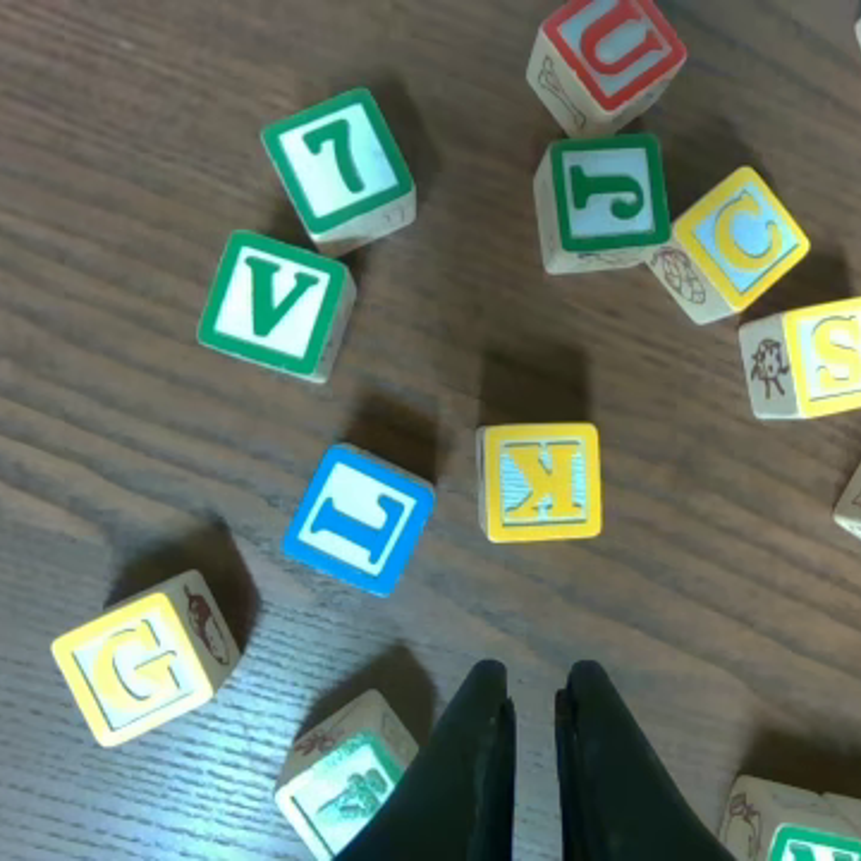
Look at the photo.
<question>Looking at the yellow cube at pixel (541, 486), how wide is it? I need it in mm. Tell me briefly.</question>
<answer>30 millimetres or so.</answer>
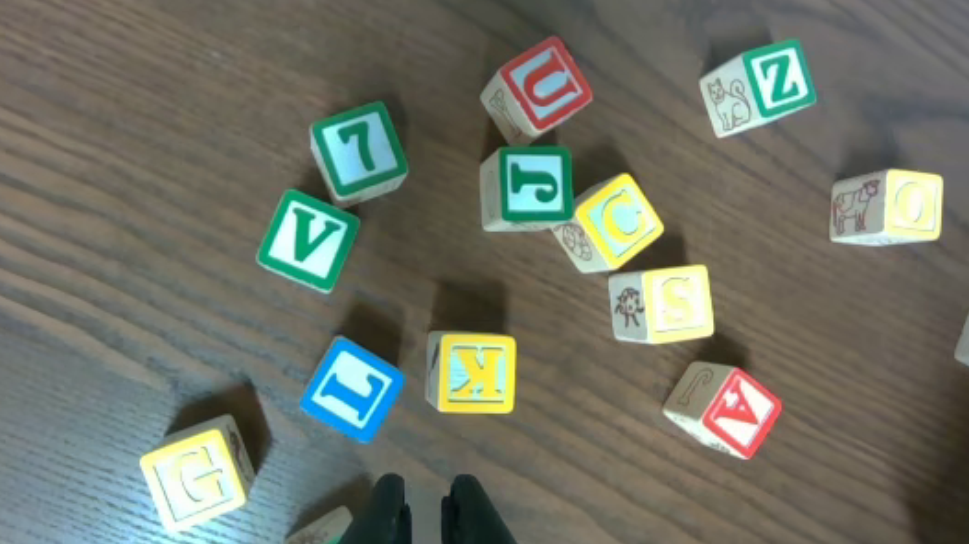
<question>Looking at the block at pixel (537, 92), how wide is it? I need it in mm. Tell me briefly.</question>
<answer>39 millimetres or so.</answer>
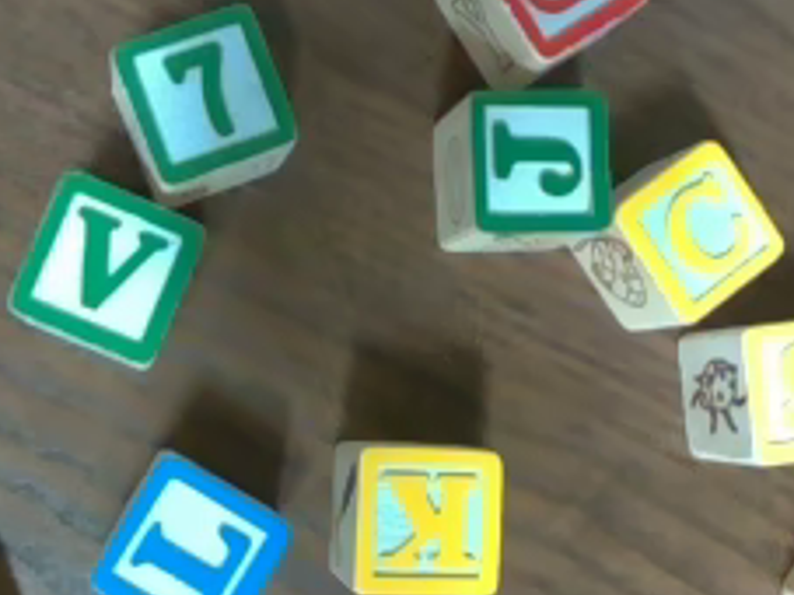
<question>Looking at the green-framed cube at pixel (110, 267), how wide is it? I need it in mm. Tell me briefly.</question>
<answer>29 millimetres or so.</answer>
